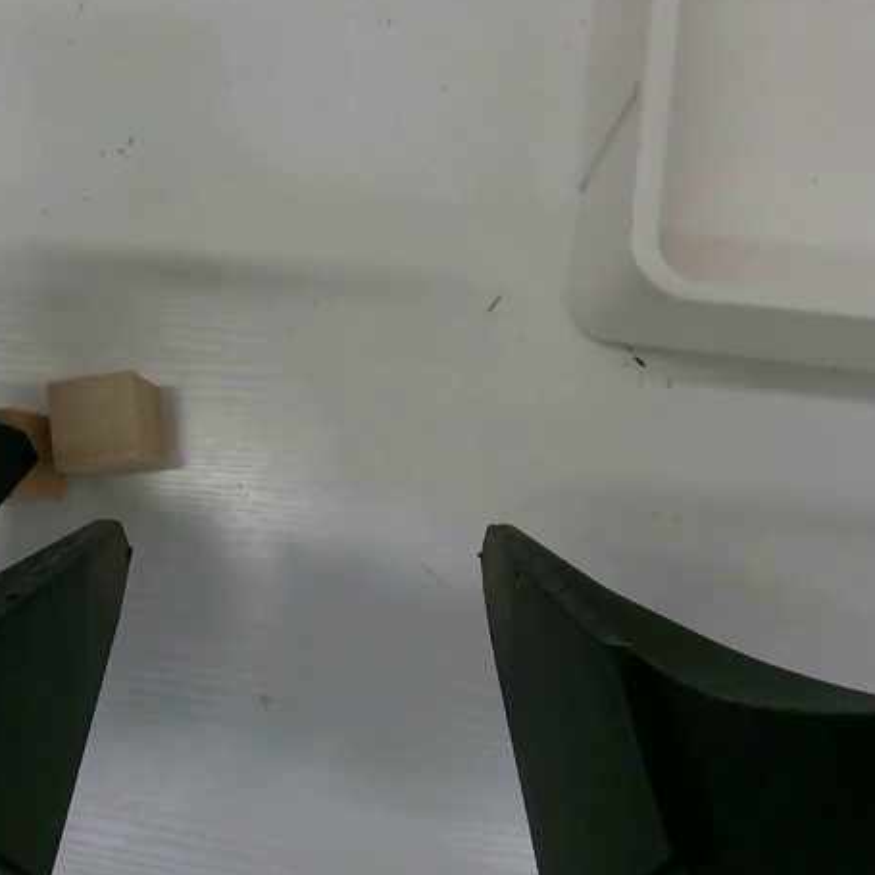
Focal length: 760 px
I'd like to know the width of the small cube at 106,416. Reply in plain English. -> Close to 3.5 cm.
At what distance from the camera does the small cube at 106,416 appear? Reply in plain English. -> Close to 24.4 cm.
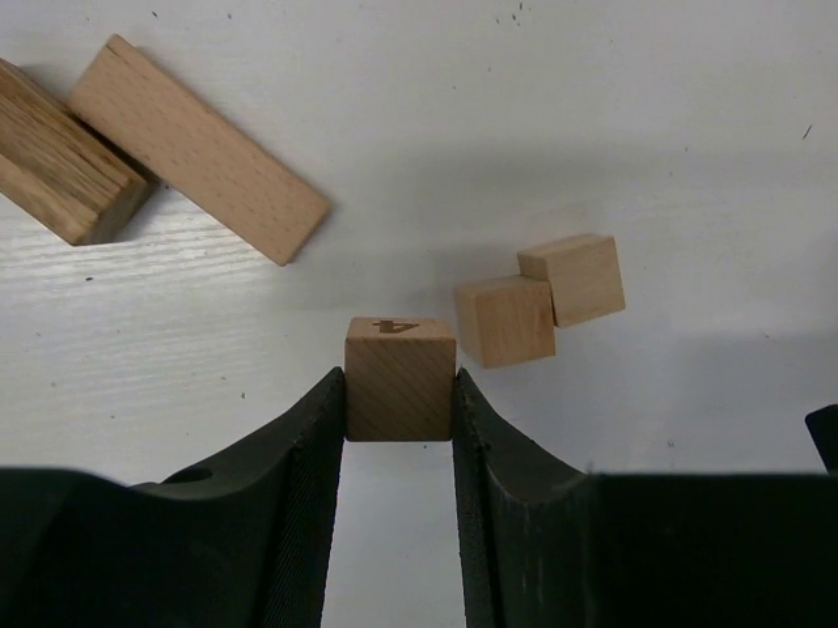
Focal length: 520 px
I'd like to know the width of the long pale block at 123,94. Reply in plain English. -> Close to 2.9 cm.
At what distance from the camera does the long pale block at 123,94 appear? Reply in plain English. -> Close to 17.0 cm.
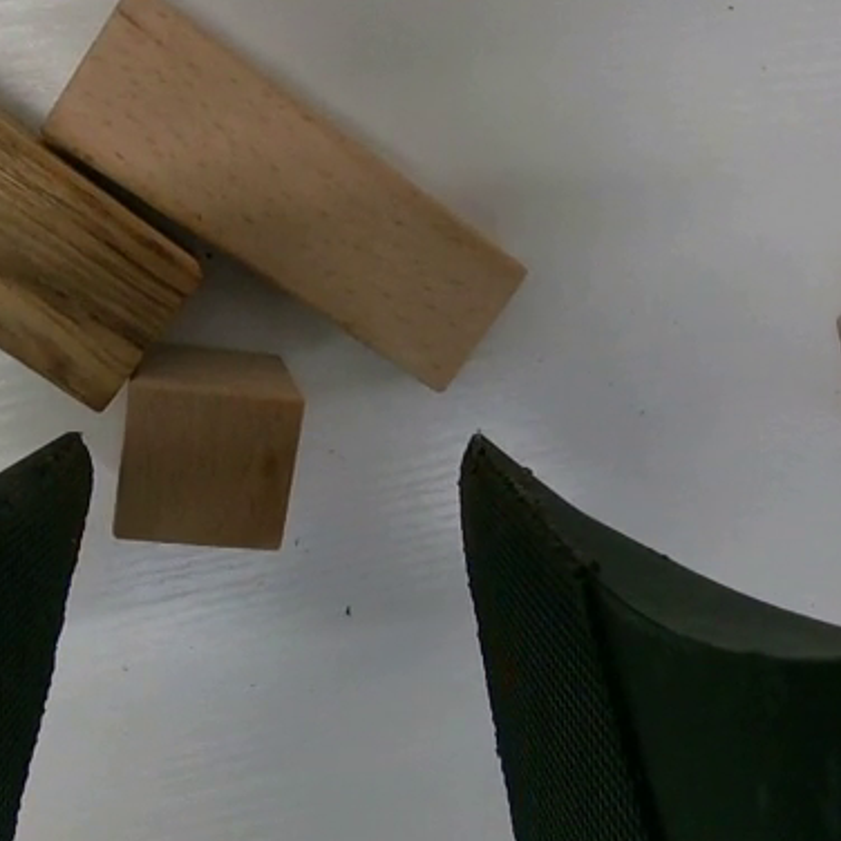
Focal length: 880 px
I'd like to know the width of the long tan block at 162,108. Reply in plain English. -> Close to 2.9 cm.
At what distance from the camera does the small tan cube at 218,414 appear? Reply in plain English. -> Close to 15.1 cm.
